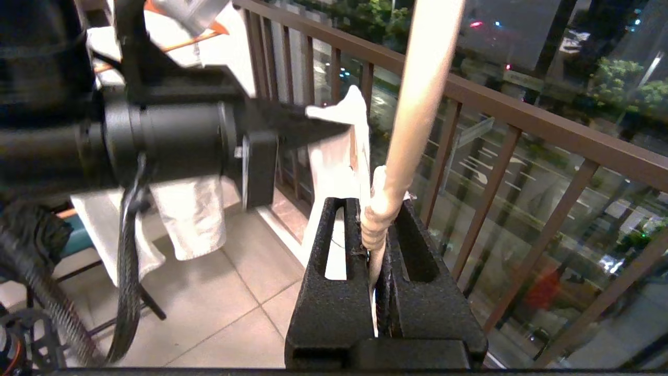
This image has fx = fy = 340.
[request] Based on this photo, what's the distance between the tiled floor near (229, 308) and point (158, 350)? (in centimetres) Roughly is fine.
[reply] approximately 31 centimetres
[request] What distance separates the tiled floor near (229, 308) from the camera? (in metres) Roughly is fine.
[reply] approximately 1.46 metres
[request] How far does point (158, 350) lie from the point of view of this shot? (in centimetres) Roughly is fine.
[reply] approximately 135 centimetres
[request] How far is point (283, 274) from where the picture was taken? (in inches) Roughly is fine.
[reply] approximately 61 inches
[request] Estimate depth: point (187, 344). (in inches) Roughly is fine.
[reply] approximately 54 inches
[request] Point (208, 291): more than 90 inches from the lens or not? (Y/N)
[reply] N
